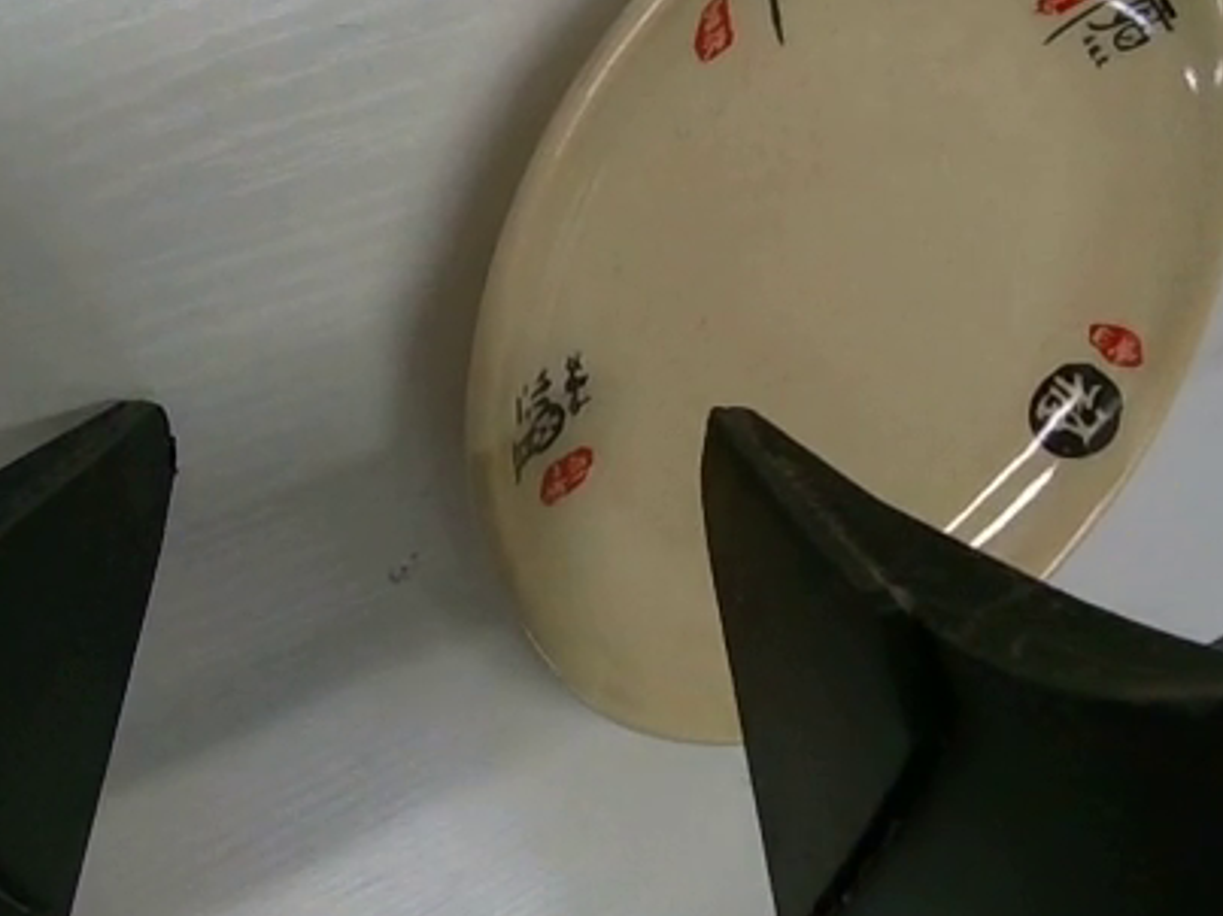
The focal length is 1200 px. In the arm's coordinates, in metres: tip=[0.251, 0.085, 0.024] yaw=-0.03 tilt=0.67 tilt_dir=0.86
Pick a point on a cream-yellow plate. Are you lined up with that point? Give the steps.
Cream-yellow plate: pixel (890, 225)
Going straight down, the gripper lands at: (373, 376)
Offset right in the picture ~ 0.089 m
Offset up in the picture ~ 0.010 m
Picture right, in the arm's axes = (cos(yaw), sin(yaw)) = (cos(-0.03), sin(-0.03)) = (1.000, -0.030)
Picture up, in the arm's axes = (-sin(yaw), cos(yaw)) = (0.030, 1.000)
Move = offset right * picture right + offset up * picture up = 0.089 * (1.000, -0.030) + 0.010 * (0.030, 1.000) = (0.089, 0.007) m
New position = tip + move = (0.251, 0.085) + (0.089, 0.007) = (0.340, 0.092) m
Distance to move = sqrt(0.089**2 + 0.007**2) = 0.089 m
Lined up (within 0.02 m)? 0.089 >= 0.02, so no
